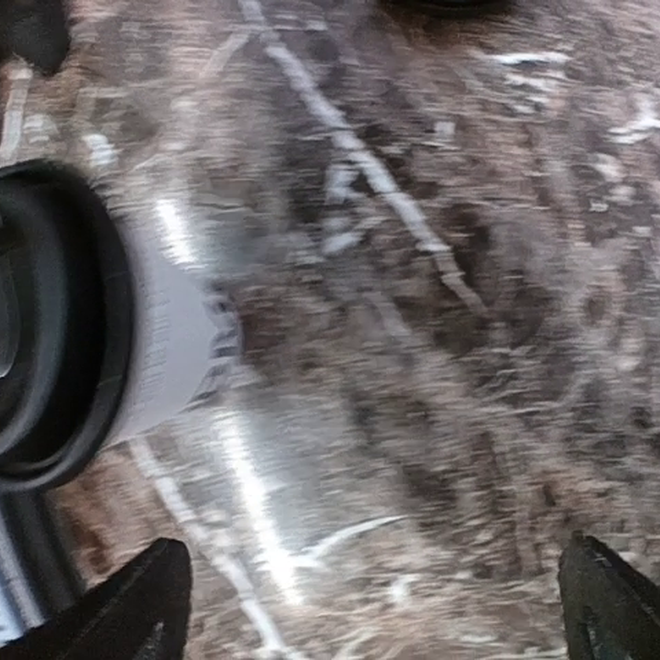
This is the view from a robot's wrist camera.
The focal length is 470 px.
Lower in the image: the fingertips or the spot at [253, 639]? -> The spot at [253, 639] is lower in the image.
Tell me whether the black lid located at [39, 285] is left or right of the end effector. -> Confirmed: left.
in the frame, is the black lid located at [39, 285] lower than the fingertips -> No.
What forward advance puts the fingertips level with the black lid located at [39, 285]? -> Approximately 0.018 m.
